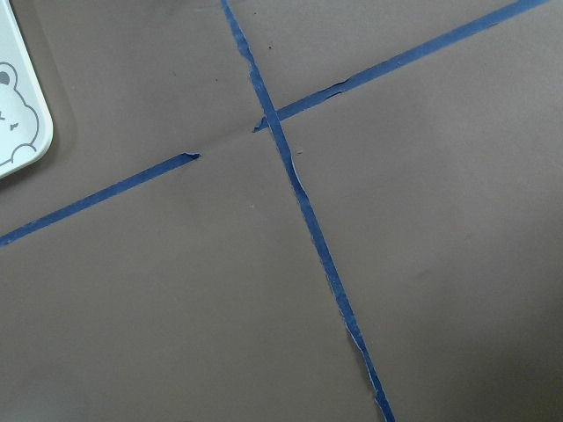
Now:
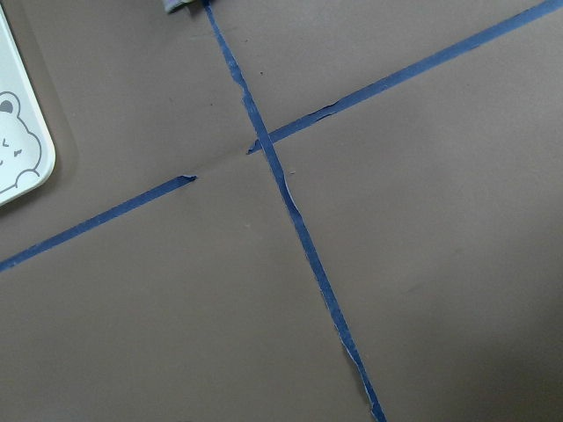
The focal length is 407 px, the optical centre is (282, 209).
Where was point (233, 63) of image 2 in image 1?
[240, 37]
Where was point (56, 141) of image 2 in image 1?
[54, 115]
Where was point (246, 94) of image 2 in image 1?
[253, 69]
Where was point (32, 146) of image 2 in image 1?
[30, 119]
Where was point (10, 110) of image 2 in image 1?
[6, 82]
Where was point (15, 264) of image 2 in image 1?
[9, 241]
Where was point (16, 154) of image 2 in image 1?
[12, 127]
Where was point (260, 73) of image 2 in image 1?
[269, 47]
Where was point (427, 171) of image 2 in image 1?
[439, 153]
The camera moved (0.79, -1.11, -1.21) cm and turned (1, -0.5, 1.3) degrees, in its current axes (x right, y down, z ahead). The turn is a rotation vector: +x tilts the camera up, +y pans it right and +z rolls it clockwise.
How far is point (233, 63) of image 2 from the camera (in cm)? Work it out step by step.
In image 1: (240, 37)
Lens distortion: small
Without the rotation = (240, 37) rotated by (-1, 0.5, -1.3) degrees = (240, 46)
Parallax in y = 46 - 63 = -17 px
Pixels from centre = 46 - 209 = -163 px
Depth = (focal length × move down - pixels from centre × move ahead) / parallax = (407 × (-1.11) - (-163) × (-1.21)) / (-17) = (-451.77 - 197.23) / (-17) = -649 / (-17) = 38.2 cm
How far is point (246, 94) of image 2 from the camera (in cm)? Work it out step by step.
In image 1: (253, 69)
Lens distortion: small
Without the rotation = (253, 69) rotated by (-1, 0.5, -1.3) degrees = (254, 78)
Parallax in y = 78 - 94 = -16 px
Pixels from centre = 78 - 209 = -131 px
Depth = (focal length × move down - pixels from centre × move ahead) / parallax = (407 × (-1.11) - (-131) × (-1.21)) / (-16) = (-451.77 - 158.51) / (-16) = -610.28 / (-16) = 38.1 cm
